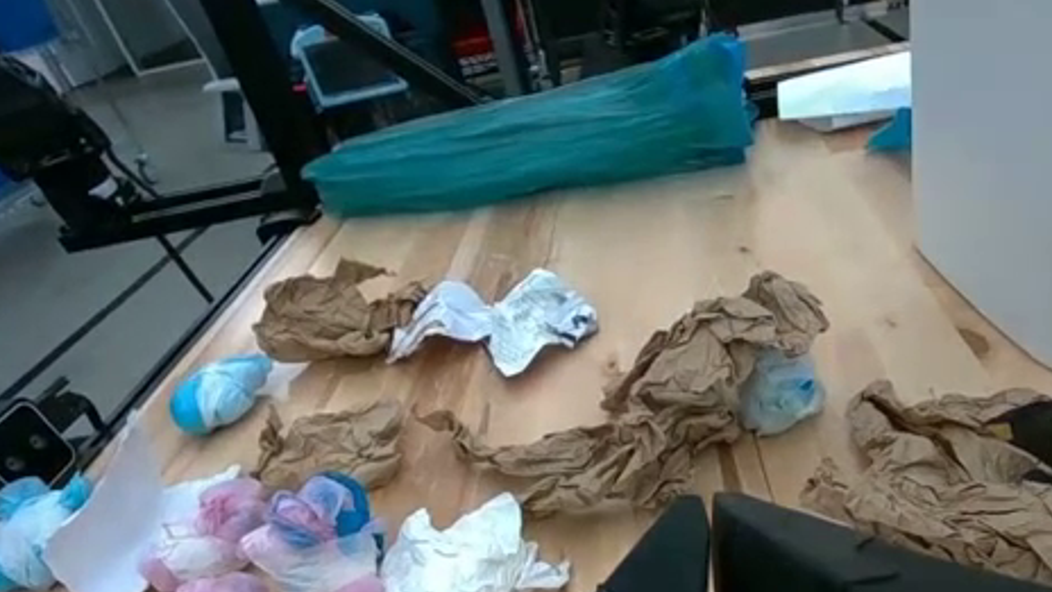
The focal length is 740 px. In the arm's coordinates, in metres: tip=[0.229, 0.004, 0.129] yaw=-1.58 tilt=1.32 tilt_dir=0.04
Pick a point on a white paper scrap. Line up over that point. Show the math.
White paper scrap: at (463, 568)
Spot straight below the gripper: below the image
Offset right in the image ≈ -0.103 m
Offset up in the image ≈ 0.114 m
Image right, in the arm's axes = (cos(yaw), sin(yaw)) = (cos(-1.58), sin(-1.58)) = (-0.009, -1.000)
Image up, in the arm's axes = (-sin(yaw), cos(yaw)) = (1.000, -0.009)
Move = offset right × image right + offset up × image up = -0.103 × (-0.009, -1.000) + 0.114 × (1.000, -0.009) = (0.115, 0.102) m
Target = tip + move = (0.229, 0.004) + (0.115, 0.102) = (0.344, 0.106) m
Length of the move = √(0.115² + 0.102²) = 0.154 m
Already lined up (within 0.02 m)? 0.154 ≥ 0.02, so no
